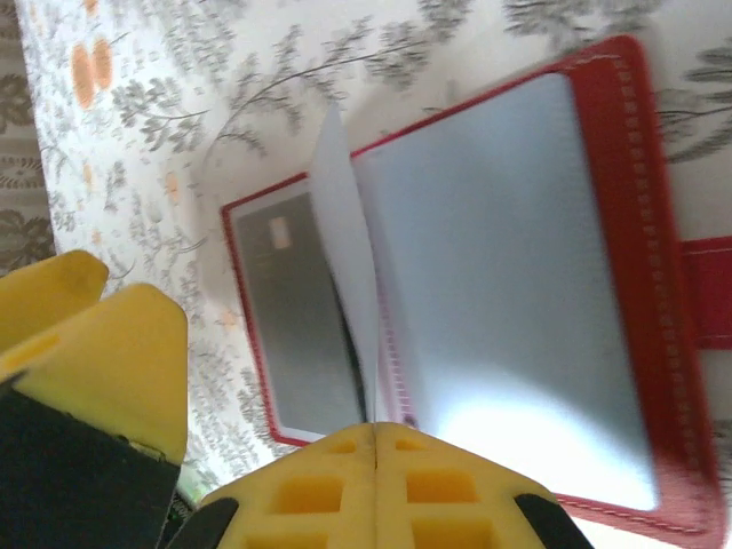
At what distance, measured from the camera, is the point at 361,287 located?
14.6cm

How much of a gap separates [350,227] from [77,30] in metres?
0.27

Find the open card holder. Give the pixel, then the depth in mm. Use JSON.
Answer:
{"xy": [641, 172], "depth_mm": 89}

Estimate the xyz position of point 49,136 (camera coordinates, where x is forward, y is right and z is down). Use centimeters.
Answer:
(37.3, -27.0, -11.6)

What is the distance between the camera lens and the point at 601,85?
0.298ft

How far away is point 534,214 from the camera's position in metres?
0.10

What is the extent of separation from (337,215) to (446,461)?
0.304 ft

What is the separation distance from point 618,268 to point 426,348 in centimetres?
5.9

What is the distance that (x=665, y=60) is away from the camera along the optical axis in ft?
0.27

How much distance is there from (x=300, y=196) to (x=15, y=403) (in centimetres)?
10.8

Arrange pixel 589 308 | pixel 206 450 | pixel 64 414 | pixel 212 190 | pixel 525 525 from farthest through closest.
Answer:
pixel 206 450, pixel 212 190, pixel 589 308, pixel 64 414, pixel 525 525

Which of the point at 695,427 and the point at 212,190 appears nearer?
the point at 695,427

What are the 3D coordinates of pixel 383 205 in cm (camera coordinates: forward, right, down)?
(13.7, 0.4, -2.1)

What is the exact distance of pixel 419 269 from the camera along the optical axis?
131 mm

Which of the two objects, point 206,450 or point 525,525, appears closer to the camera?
point 525,525

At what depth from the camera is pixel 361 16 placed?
12.9 centimetres

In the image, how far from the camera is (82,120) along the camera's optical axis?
310 mm

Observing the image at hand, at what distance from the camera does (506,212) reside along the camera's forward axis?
0.11 meters
